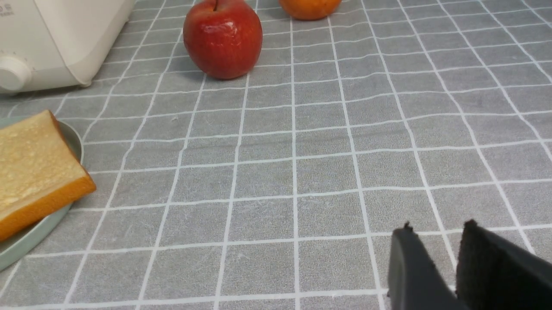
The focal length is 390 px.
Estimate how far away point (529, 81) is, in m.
0.368
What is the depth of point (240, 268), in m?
0.254
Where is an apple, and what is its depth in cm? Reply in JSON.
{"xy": [223, 28], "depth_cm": 37.7}
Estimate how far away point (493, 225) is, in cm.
25.7
